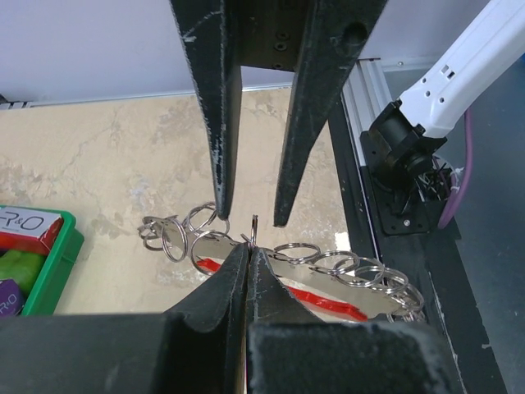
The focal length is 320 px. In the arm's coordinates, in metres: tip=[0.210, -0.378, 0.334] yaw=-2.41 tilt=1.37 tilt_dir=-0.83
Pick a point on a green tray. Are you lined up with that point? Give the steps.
Green tray: pixel (44, 295)
Spot straight below the gripper: (278, 338)
Offset right in the image ≈ -0.315 m
Offset up in the image ≈ 0.052 m
Image right, in the arm's axes = (cos(yaw), sin(yaw)) = (cos(-2.41), sin(-2.41)) = (-0.744, -0.668)
Image up, in the arm's axes = (-sin(yaw), cos(yaw)) = (0.668, -0.744)
Move = offset right × image right + offset up × image up = -0.315 × (-0.744, -0.668) + 0.052 × (0.668, -0.744) = (0.269, 0.172) m
Goal = tip + move = (0.210, -0.378) + (0.269, 0.172) = (0.479, -0.206) m
Length of the move = √(0.269² + 0.172²) = 0.319 m
Lined up (within 0.02 m)? 0.319 ≥ 0.02, so no
